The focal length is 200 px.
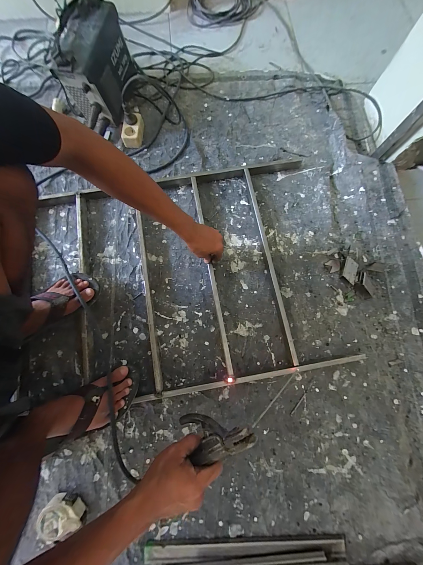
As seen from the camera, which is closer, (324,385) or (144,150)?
(324,385)

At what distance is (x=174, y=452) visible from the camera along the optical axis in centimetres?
31.8

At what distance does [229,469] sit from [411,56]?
48.86 inches

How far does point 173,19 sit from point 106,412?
4.760ft

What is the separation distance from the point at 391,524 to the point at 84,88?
4.531 feet

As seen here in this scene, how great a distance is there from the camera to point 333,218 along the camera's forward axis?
2.123ft

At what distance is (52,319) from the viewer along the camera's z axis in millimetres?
549

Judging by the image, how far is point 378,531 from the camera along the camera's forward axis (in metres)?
0.471

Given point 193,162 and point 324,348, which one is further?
point 193,162

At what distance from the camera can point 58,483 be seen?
0.499 meters

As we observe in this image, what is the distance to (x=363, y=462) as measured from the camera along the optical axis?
1.666 feet

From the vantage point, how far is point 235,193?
0.672 metres

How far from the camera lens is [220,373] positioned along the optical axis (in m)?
0.557

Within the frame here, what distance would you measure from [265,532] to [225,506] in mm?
102

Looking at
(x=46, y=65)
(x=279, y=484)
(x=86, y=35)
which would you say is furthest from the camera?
(x=46, y=65)

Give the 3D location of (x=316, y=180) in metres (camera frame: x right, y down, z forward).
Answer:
(0.348, -0.338, 0.681)

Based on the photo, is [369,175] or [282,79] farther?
[282,79]

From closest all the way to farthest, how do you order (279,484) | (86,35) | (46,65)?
1. (279,484)
2. (86,35)
3. (46,65)

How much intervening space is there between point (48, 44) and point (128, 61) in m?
0.366

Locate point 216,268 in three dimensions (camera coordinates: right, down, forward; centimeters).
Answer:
(1.5, -4.3, 61.6)

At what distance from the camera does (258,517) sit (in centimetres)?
48.7

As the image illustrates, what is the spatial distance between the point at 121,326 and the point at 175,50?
41.63 inches

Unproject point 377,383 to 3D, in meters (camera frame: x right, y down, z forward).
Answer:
(0.442, 0.270, 0.546)
